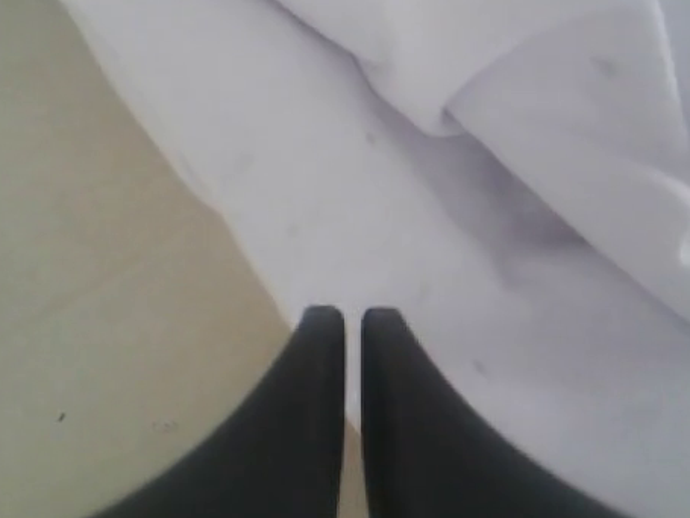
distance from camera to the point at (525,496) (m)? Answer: I'd estimate 0.074 metres.
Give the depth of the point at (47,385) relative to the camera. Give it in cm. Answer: 19.4 centimetres.
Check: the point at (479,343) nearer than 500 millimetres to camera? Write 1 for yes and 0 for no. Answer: 1
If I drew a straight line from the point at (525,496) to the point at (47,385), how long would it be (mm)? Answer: About 152 millimetres.
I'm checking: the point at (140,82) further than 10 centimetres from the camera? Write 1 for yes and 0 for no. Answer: 1
